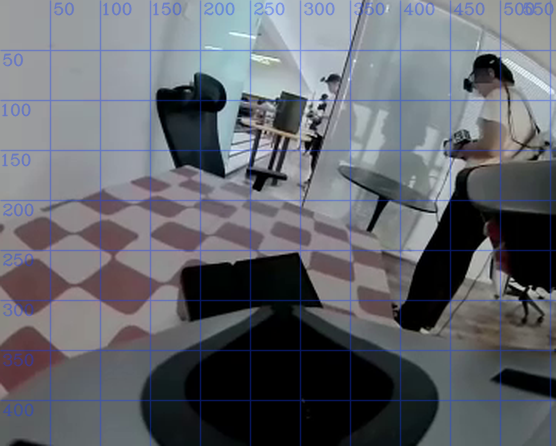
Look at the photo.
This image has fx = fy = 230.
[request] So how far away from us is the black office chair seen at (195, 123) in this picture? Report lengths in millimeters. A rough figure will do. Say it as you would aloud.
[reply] nine hundred seventy-four millimetres
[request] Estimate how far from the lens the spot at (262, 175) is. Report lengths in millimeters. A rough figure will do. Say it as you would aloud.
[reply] one thousand three hundred ten millimetres
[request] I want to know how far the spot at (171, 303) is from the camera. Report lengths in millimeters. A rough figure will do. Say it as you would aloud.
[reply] two hundred fifty-eight millimetres
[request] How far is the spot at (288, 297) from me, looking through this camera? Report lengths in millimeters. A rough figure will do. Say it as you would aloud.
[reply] two hundred four millimetres
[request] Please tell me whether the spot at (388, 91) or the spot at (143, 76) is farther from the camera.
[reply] the spot at (388, 91)
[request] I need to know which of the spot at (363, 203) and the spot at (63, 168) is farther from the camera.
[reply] the spot at (363, 203)
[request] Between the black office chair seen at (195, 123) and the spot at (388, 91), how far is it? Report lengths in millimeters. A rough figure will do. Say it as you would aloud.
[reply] one thousand five hundred ninety-eight millimetres
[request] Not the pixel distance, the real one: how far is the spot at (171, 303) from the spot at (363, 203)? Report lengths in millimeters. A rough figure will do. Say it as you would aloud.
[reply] two thousand ninety-two millimetres
